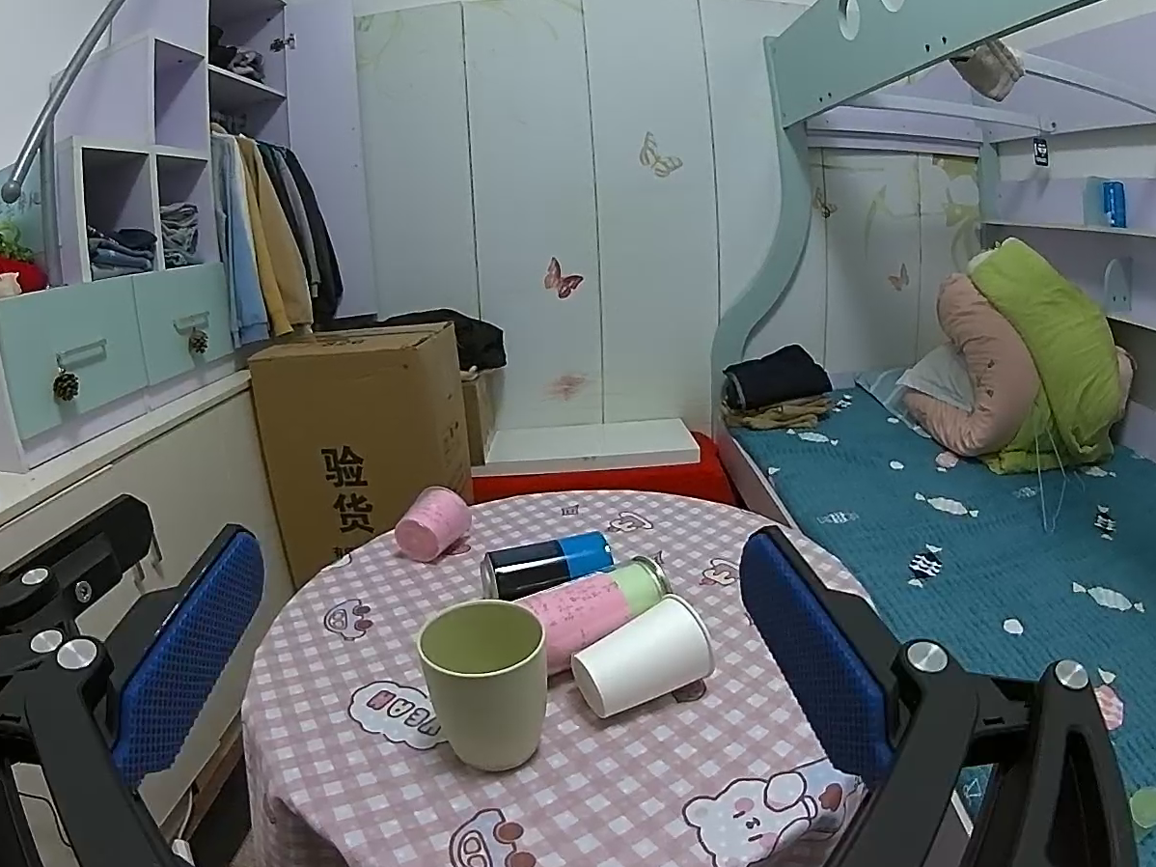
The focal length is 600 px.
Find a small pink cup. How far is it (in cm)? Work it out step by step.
Pixel: (430, 523)
Opposite edges: (404, 552), (460, 496)
Span in the image = √((460 − 404)² + (552 − 496)²) = 79 px
True span ≈ 8.7 cm
Distance from the camera = focal length × true span ÷ span in the image = 600 × 8.7 ÷ 79 = 66.1 cm
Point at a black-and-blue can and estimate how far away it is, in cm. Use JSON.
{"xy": [547, 564], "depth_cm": 48.8}
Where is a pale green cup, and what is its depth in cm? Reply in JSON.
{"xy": [483, 685], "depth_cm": 29.8}
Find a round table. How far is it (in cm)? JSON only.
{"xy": [595, 847], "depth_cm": 25.6}
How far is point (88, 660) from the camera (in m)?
0.068
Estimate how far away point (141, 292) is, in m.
1.074
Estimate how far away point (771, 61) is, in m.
1.610
